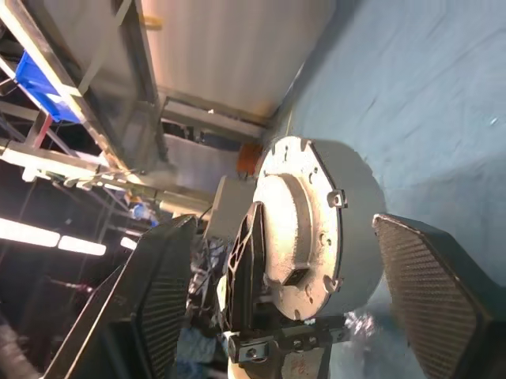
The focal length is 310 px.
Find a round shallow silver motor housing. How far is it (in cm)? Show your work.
Location: (320, 193)
Edge pixels: (310, 140), (335, 313)
Size in pixels = sqrt((335 - 310)^2 + (313 - 140)^2) = 175 px
Actual size ≈ 7.0 cm
Depth = focal length * actual size / size in pixels = 310 * 7.0 / 175 = 12.4 cm
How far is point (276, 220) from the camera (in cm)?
14.3
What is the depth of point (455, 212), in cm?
17.9
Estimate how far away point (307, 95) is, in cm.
63.1
